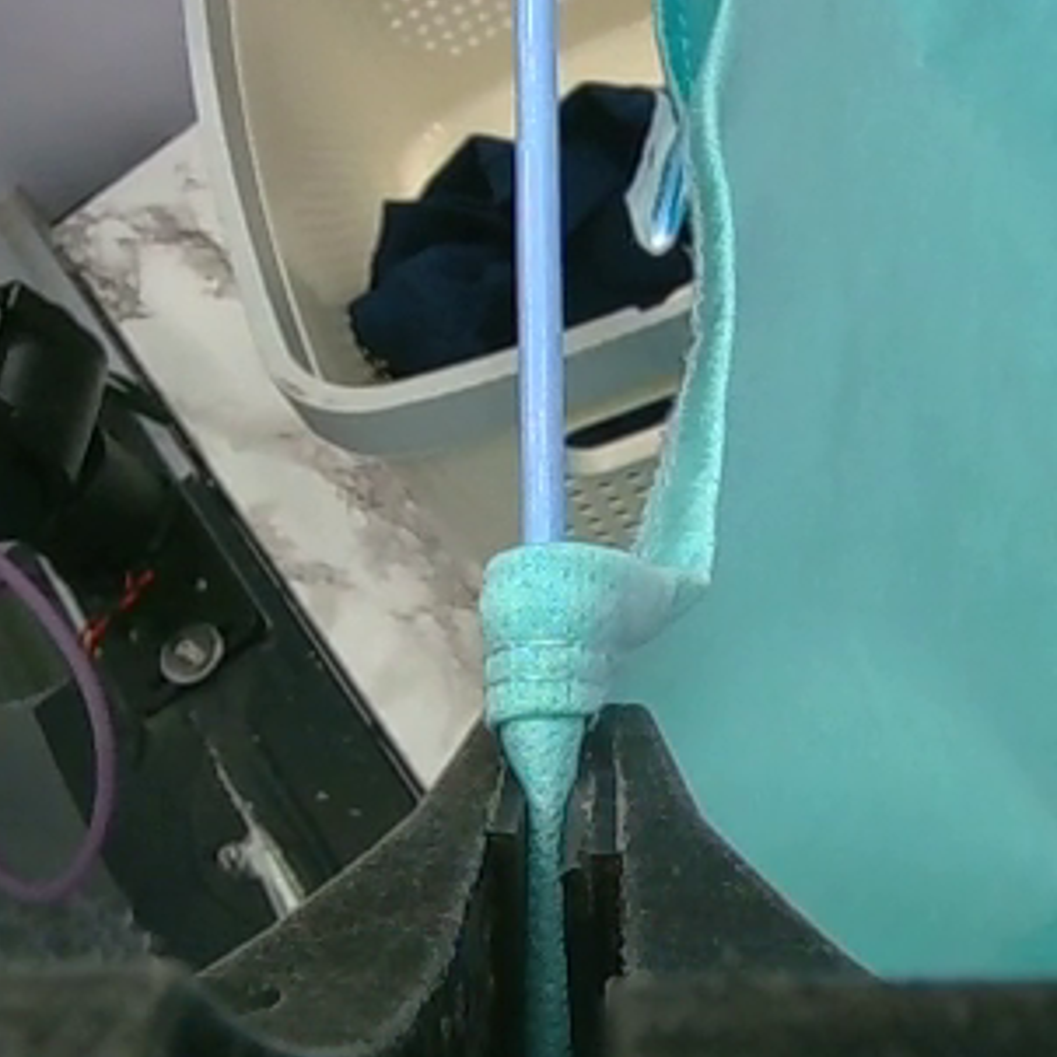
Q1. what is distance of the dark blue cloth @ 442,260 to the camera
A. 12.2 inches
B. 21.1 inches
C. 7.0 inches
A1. B

